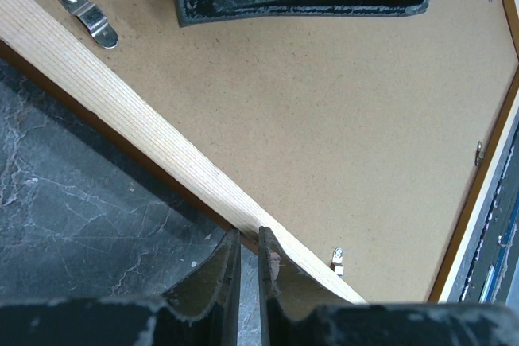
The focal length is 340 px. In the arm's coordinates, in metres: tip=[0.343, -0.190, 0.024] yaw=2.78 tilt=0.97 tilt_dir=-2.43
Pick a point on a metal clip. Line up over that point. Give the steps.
Metal clip: at (96, 27)
Where the gripper would land: (236, 231)
Offset right in the picture ≈ -0.057 m
Offset up in the picture ≈ 0.076 m
Picture right, in the arm's axes = (cos(yaw), sin(yaw)) = (cos(2.78), sin(2.78)) = (-0.935, 0.354)
Picture up, in the arm's axes = (-sin(yaw), cos(yaw)) = (-0.354, -0.935)
Move = offset right · picture right + offset up · picture up = -0.057 · (-0.935, 0.354) + 0.076 · (-0.354, -0.935) = (0.026, -0.091) m
Target = tip + move = (0.343, -0.190) + (0.026, -0.091) = (0.369, -0.281) m
Length of the move = √(0.026² + (-0.091)²) = 0.095 m
Lined up already (within 0.02 m)? 0.095 ≥ 0.02, so no
